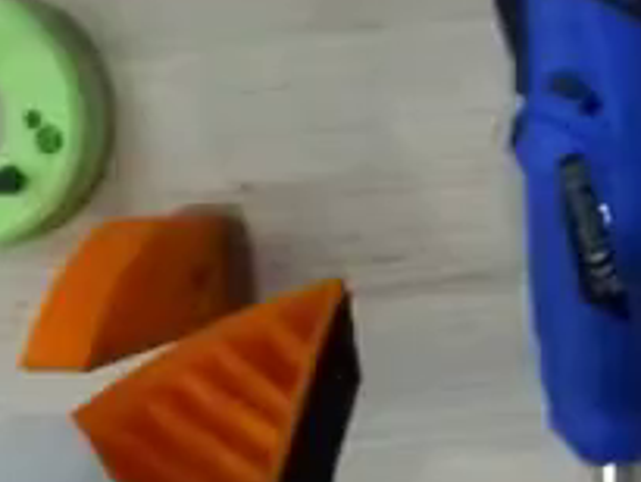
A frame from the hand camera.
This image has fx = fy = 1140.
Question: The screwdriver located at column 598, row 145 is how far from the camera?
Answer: 0.325 metres.

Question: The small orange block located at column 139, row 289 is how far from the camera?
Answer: 0.358 metres.

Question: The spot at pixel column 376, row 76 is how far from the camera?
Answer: 0.390 metres.

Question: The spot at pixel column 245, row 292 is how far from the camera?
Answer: 0.414 metres.

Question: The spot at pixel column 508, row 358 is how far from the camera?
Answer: 0.382 metres.

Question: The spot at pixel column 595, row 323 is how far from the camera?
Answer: 0.326 metres.

